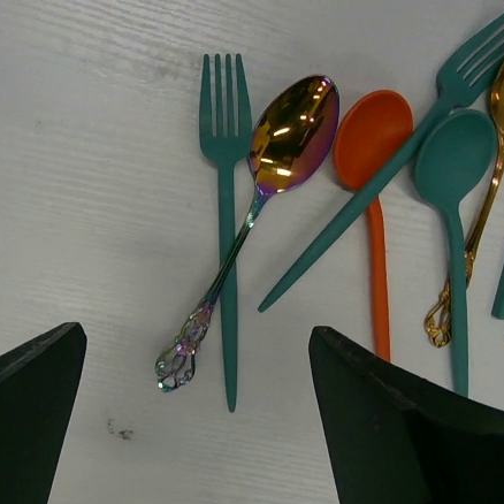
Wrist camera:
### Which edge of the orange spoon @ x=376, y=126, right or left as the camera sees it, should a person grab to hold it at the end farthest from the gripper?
right

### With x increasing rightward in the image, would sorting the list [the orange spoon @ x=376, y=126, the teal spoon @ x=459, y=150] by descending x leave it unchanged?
no

